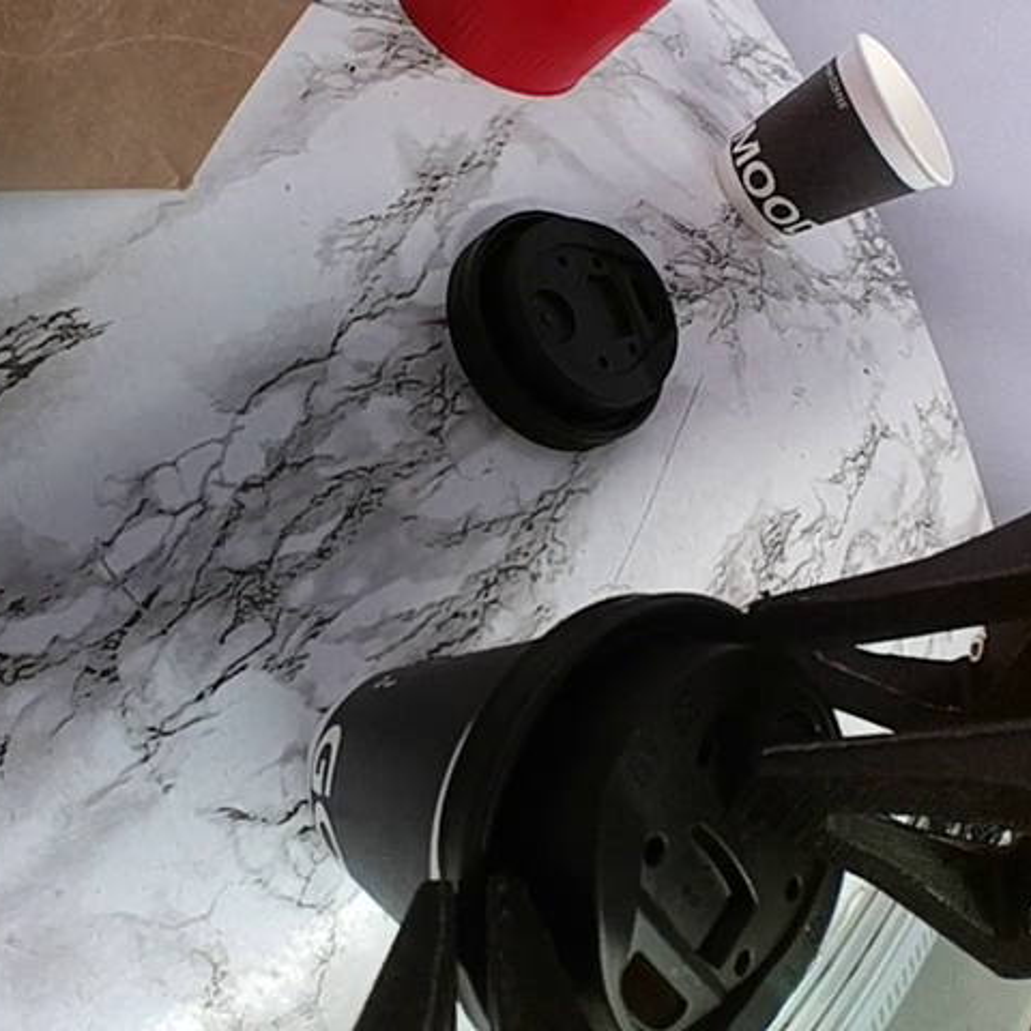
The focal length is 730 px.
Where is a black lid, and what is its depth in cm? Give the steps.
Location: (563, 321)
Edge pixels: (494, 226), (634, 427)
Apparent span = √((634 − 494)² + (427 − 226)²) = 245 px
Real span ≈ 8.6 cm
Depth = focal length × real span ÷ apparent span = 730 × 8.6 ÷ 245 = 25.6 cm
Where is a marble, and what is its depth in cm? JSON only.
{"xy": [134, 471], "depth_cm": 17.7}
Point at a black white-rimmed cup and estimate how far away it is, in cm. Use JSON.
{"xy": [853, 140], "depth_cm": 27.3}
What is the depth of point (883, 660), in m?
0.127
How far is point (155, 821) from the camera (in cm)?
16.5
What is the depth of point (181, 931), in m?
0.162
